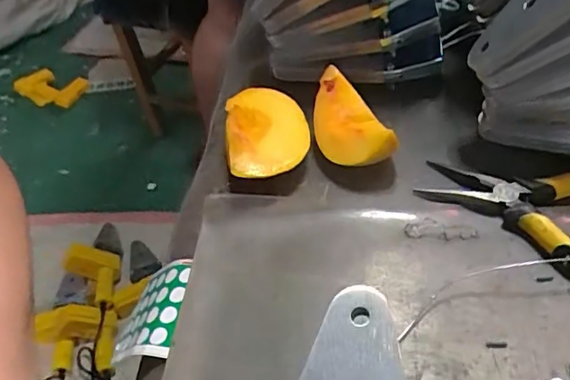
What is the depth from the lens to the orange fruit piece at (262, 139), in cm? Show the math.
Edge pixels: (264, 87), (264, 178)
Actual size across the view ≈ 6.1 cm
Apparent size = 178 - 87 = 91 px
Focal length ≈ 520 px
Depth = focal length · actual size / apparent size = 520 · 6.1 / 91 = 34.9 cm
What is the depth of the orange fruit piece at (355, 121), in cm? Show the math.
Edge pixels: (320, 77), (390, 156)
Actual size across the view ≈ 7.2 cm
Apparent size = √((390 - 320)² + (156 - 77)²) = 106 px
Depth = focal length · actual size / apparent size = 520 · 7.2 / 106 = 35.3 cm
